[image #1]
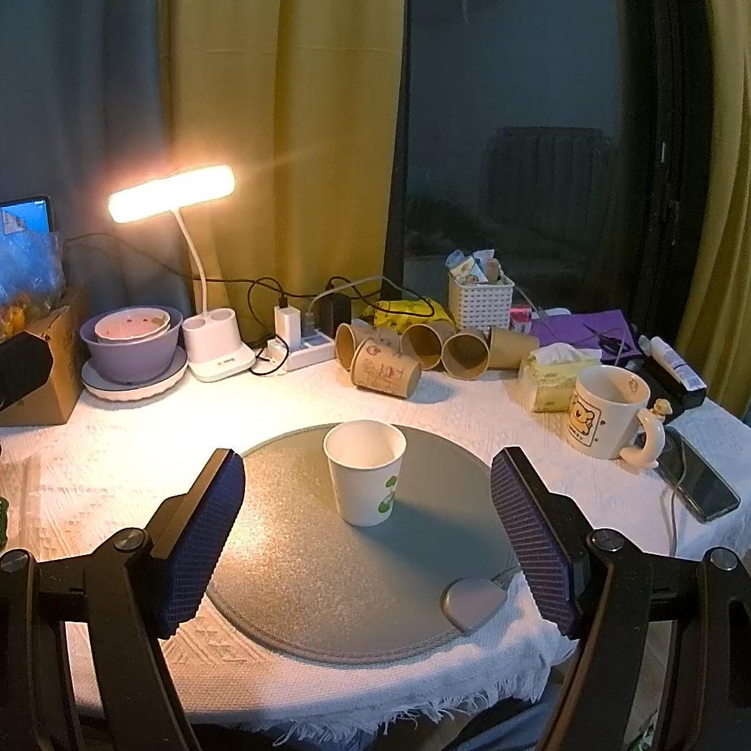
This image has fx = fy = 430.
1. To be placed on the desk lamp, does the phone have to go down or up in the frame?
up
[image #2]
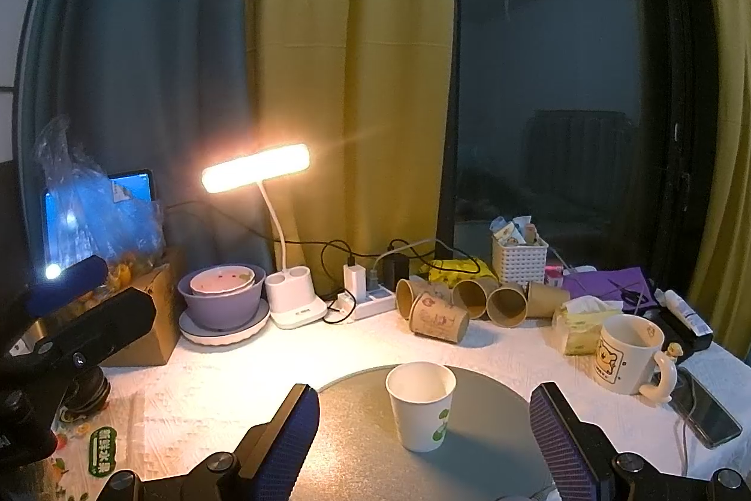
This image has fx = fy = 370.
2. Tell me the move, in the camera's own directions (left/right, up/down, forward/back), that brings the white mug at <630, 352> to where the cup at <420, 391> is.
left by 276 mm, then down by 29 mm, then back by 26 mm
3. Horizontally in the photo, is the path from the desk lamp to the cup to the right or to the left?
right
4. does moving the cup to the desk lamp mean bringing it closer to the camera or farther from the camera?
farther
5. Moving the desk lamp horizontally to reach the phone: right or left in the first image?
right
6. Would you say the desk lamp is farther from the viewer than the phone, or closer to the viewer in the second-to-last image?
farther
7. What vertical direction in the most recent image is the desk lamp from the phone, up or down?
up
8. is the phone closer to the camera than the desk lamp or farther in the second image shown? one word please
closer
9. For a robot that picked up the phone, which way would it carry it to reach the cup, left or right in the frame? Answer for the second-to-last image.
left
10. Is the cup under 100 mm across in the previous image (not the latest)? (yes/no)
yes
